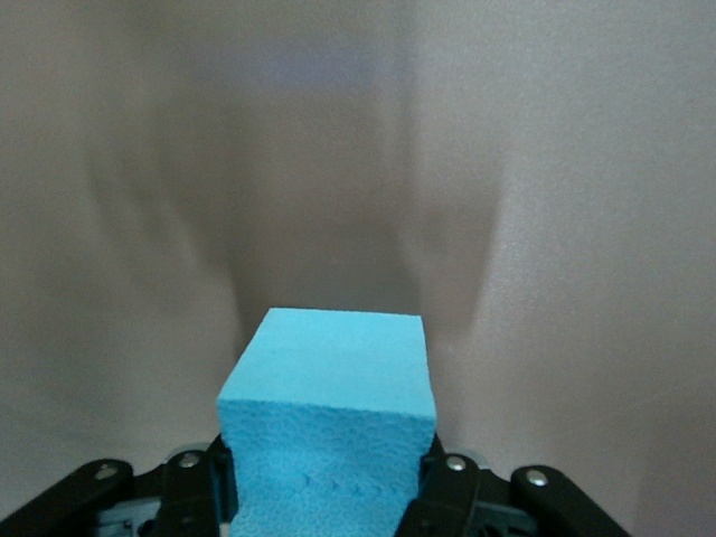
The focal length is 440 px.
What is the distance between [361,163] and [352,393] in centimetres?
7.4

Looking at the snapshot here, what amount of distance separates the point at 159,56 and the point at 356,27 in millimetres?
65

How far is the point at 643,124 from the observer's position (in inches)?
5.11

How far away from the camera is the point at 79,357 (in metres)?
0.19

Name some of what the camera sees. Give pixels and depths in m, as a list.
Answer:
- light blue block (329,415): 0.112 m

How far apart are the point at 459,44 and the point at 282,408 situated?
0.12 metres

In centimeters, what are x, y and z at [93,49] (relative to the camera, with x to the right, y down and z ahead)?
(-8.8, -7.3, 14.1)

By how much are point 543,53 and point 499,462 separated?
15.7 centimetres

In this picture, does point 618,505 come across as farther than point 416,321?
Yes

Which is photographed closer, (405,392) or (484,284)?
(405,392)

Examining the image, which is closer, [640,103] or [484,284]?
[640,103]

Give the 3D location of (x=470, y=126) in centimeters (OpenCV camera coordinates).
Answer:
(3.4, -4.6, 13.6)

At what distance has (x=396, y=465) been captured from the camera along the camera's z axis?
0.12 meters

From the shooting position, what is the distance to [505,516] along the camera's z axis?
0.10 meters

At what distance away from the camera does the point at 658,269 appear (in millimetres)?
146

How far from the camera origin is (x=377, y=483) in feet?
0.39

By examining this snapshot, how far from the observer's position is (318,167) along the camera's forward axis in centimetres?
14.7

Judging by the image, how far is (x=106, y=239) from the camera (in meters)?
0.17
